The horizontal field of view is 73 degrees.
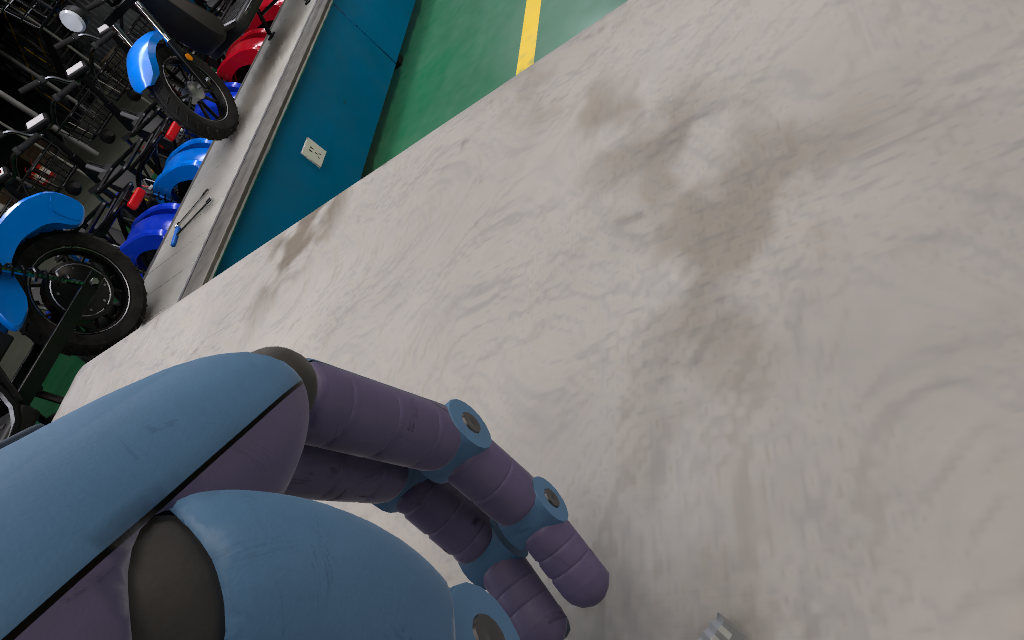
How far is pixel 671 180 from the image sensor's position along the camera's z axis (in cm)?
28.8

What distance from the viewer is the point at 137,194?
9.444 feet

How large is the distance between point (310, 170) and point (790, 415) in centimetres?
261.1

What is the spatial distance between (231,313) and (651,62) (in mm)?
387

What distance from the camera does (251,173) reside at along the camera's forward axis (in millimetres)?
2372

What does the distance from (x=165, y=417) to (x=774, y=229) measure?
205 mm

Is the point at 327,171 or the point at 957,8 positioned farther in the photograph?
the point at 327,171

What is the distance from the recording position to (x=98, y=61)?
20428mm

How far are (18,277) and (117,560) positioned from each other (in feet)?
7.880

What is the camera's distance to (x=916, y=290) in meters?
0.196

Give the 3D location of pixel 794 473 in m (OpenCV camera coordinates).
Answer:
(0.078, 0.042, 0.192)

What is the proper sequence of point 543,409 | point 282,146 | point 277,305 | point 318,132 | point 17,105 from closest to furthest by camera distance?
point 543,409 → point 277,305 → point 282,146 → point 318,132 → point 17,105

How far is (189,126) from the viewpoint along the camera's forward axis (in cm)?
263.5

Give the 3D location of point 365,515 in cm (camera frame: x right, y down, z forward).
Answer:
(-6.5, 8.7, 31.1)

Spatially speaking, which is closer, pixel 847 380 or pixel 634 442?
pixel 847 380

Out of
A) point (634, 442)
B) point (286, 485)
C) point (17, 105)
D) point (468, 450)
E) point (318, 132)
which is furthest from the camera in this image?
point (17, 105)

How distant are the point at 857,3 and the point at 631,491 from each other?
0.206 metres

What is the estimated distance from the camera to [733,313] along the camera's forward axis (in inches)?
9.18

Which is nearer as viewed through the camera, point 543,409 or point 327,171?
point 543,409

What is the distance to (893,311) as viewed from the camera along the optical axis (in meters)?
0.197

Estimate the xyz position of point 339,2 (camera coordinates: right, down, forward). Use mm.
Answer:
(-759, -1397, 3062)

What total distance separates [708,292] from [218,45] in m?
3.164

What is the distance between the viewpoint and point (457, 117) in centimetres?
46.4
